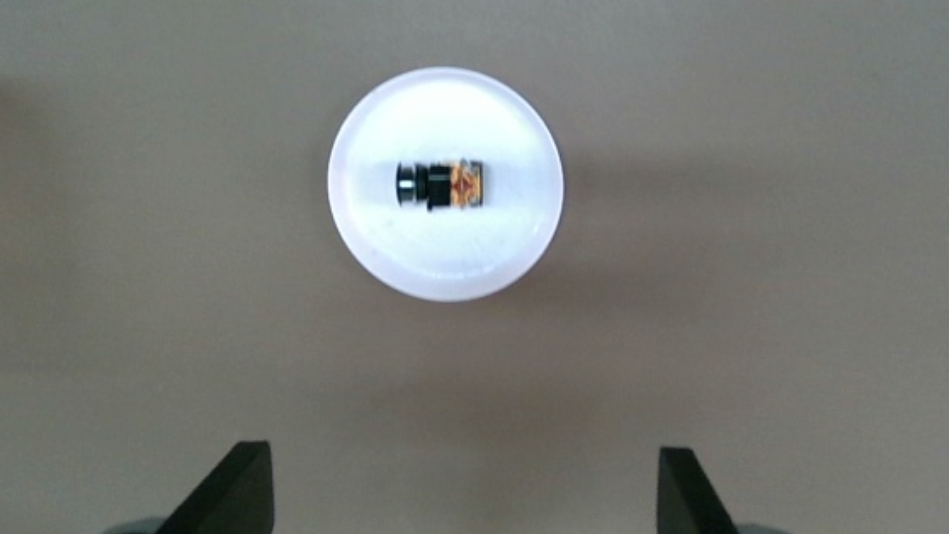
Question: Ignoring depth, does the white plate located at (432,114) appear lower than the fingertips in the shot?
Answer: No.

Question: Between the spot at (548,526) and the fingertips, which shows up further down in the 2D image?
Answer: The spot at (548,526).

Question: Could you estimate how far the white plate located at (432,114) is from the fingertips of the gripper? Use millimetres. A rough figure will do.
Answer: Around 387 millimeters.

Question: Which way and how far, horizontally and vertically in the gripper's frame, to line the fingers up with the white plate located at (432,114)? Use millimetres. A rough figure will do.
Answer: Left by 50 millimeters; up by 103 millimeters.

